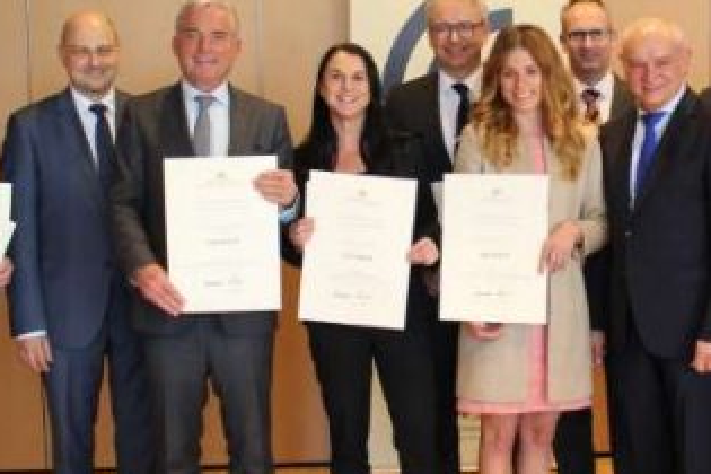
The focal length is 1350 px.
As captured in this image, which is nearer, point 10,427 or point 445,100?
point 445,100

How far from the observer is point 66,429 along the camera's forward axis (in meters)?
4.19

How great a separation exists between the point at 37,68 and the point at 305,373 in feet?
5.56

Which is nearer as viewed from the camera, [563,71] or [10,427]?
[563,71]

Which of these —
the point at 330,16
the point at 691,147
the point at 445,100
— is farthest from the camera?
the point at 330,16

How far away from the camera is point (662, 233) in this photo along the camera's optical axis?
3539 mm

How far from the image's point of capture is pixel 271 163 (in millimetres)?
3720

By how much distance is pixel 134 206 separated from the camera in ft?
12.7

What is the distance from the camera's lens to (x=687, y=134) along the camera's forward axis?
3.53 meters

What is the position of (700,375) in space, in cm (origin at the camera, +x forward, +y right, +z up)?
(357, 93, -38)

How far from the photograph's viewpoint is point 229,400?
3.85 metres

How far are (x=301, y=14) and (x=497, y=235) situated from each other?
2.41 m

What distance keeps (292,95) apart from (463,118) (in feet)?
6.09

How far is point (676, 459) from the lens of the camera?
3689 mm

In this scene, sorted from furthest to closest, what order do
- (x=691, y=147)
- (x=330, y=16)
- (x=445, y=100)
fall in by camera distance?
1. (x=330, y=16)
2. (x=445, y=100)
3. (x=691, y=147)

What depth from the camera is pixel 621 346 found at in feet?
12.1

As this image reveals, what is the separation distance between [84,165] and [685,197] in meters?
1.76

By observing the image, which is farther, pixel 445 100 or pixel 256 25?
pixel 256 25

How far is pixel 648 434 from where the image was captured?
12.2 feet

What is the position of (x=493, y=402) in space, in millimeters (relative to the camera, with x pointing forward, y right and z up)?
(3703, 379, -458)

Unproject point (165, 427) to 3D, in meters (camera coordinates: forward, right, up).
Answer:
(3.86, -0.52, -0.53)

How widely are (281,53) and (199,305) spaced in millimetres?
2270

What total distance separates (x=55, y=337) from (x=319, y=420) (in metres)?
1.98
